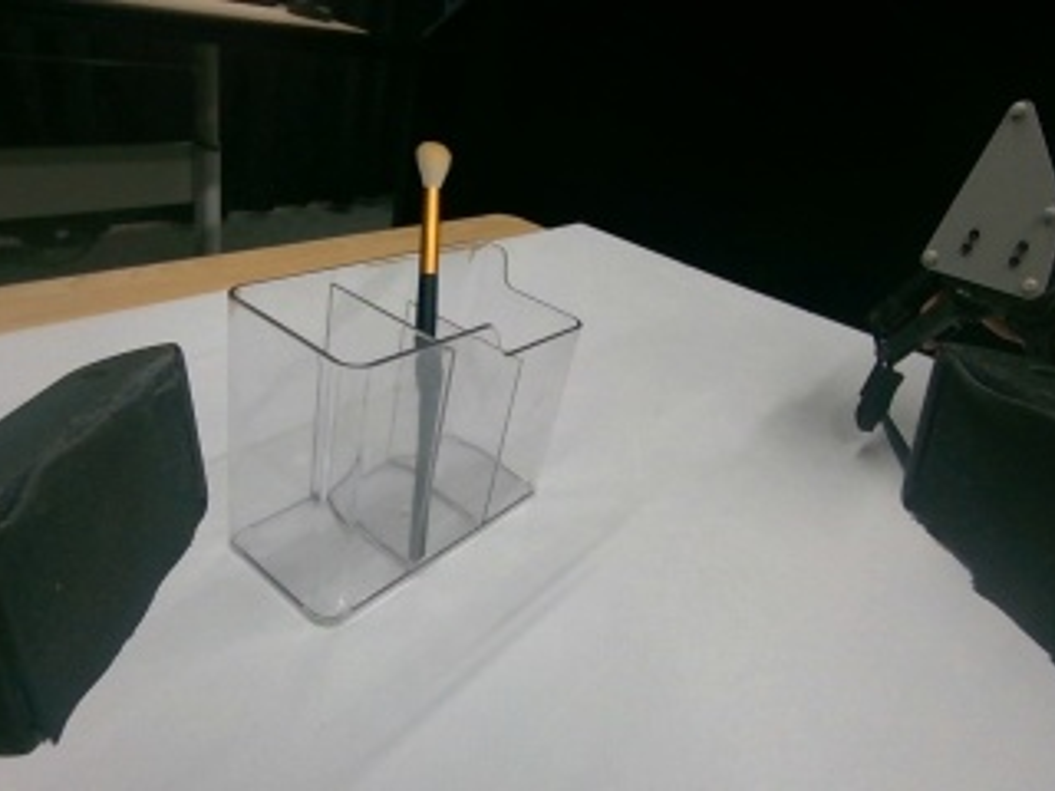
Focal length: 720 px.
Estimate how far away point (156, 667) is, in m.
0.218
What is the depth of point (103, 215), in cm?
210.4
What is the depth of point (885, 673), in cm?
27.4
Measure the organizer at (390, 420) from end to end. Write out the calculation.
Actual size ≈ 12.2 cm
Edge pixels: (400, 257), (409, 574)
Size in the image = √((409 - 400)² + (574 - 257)²) = 317 px
